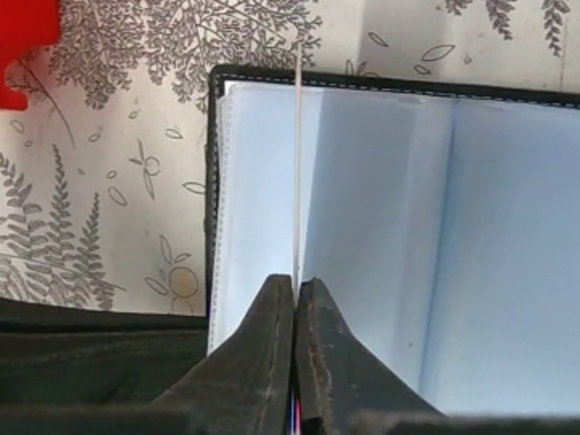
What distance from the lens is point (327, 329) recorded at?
11.0cm

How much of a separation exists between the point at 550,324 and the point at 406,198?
4.8 centimetres

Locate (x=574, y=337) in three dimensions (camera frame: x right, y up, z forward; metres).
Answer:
(0.071, -0.030, 0.173)

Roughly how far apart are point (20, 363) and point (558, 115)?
0.145 m

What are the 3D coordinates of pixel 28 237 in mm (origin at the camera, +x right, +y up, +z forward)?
(-106, -8, 283)

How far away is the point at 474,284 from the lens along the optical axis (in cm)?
18.4

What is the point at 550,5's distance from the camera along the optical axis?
0.552 feet

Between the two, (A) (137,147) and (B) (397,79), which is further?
(A) (137,147)

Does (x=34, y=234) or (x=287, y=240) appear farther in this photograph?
(x=34, y=234)

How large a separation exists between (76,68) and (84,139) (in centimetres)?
2.6

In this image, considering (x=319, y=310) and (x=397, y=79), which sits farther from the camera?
(x=397, y=79)

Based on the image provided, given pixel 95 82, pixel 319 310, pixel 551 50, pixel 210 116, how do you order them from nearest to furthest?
pixel 319 310 < pixel 551 50 < pixel 210 116 < pixel 95 82

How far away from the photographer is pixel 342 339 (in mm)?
107

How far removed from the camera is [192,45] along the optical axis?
0.746 feet

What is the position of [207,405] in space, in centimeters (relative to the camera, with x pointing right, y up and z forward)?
(-1.0, -2.2, 8.1)

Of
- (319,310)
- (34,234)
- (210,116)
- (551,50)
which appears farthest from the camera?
(34,234)

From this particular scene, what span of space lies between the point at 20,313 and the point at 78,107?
8.9 cm

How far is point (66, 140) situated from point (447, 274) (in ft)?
0.507

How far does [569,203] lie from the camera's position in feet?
0.555

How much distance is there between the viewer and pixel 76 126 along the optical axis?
260mm

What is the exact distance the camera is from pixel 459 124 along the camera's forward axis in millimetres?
180

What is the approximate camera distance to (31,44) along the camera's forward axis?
247mm

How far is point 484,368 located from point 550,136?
0.063 metres
